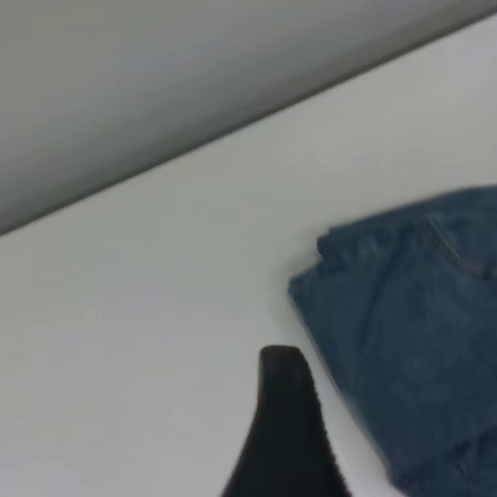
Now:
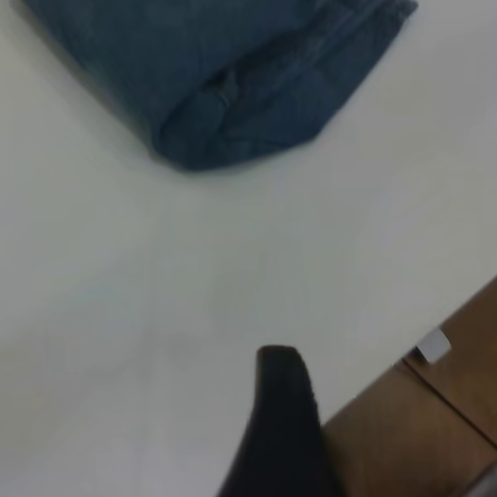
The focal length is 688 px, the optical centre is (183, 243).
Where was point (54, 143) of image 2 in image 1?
hidden
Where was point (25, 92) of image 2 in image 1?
hidden
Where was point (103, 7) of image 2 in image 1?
[365, 348]
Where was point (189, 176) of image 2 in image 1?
out of view
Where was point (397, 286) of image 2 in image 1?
out of view
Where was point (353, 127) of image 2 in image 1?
out of view
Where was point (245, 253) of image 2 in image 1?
out of view
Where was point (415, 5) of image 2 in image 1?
out of view
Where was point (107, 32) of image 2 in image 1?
[365, 373]
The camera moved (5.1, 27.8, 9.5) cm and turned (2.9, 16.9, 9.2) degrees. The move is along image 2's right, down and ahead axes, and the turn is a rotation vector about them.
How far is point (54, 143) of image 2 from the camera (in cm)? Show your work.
Same point in image 1: hidden, so can't triangulate
Depth by eye ≈ 50.4 cm
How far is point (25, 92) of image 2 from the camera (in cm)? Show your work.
Same point in image 1: hidden, so can't triangulate
Depth by eye ≈ 52.3 cm
